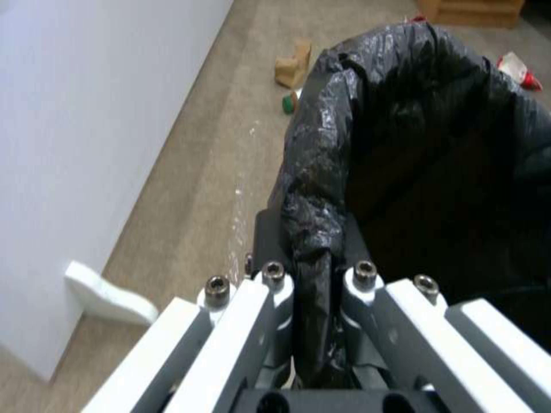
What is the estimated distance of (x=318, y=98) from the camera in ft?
0.401

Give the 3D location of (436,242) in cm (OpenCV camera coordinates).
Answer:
(11.5, 2.0, 20.0)

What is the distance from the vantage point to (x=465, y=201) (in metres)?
0.185

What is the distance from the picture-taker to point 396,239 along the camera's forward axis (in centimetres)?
20.3

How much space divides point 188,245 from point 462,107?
0.579 m

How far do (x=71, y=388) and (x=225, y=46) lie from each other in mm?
1050

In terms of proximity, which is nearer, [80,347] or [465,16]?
[80,347]

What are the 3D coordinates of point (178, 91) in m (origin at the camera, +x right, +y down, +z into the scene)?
(-0.308, -0.269, 0.875)

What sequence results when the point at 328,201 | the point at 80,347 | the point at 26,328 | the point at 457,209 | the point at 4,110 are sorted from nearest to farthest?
the point at 328,201 → the point at 457,209 → the point at 4,110 → the point at 26,328 → the point at 80,347

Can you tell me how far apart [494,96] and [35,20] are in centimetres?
55.5

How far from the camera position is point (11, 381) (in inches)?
18.75

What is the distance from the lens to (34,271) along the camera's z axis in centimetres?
42.0

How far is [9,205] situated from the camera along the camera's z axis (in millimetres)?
377

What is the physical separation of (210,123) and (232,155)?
0.490ft

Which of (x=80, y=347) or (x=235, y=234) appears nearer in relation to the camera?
(x=80, y=347)

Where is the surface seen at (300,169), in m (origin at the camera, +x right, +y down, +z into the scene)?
(0.010, -0.011, 0.113)

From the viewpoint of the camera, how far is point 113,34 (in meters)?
0.564

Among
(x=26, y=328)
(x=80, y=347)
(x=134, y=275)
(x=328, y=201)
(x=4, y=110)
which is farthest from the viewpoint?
(x=134, y=275)

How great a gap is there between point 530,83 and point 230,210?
118.7 cm

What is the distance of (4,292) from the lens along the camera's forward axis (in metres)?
0.377

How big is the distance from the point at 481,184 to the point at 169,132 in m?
0.838

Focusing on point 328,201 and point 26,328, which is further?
point 26,328

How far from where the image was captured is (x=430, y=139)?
16.7cm
